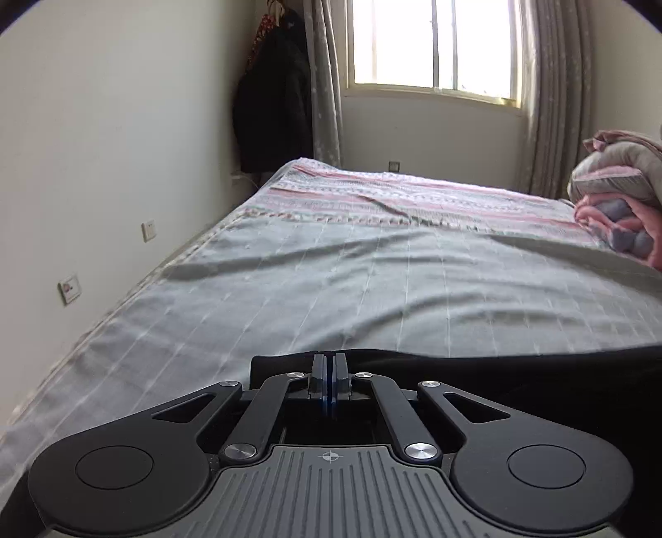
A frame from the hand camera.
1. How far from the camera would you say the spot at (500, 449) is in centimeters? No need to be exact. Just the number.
6
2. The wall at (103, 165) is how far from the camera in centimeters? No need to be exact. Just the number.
88
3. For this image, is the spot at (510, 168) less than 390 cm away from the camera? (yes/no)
yes
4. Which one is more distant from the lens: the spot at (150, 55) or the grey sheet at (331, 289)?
spot at (150, 55)
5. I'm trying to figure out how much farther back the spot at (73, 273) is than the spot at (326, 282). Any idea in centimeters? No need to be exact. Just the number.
27
